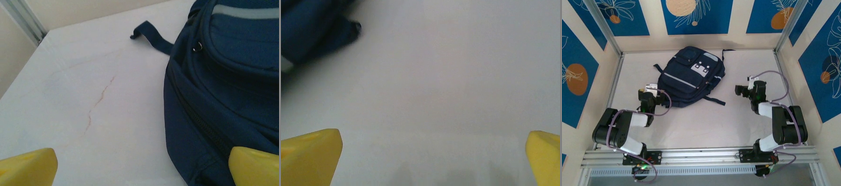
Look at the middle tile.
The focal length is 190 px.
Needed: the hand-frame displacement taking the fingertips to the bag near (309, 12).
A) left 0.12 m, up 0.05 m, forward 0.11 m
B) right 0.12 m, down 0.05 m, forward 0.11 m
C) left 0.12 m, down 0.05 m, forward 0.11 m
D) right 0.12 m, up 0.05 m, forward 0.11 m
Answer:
A
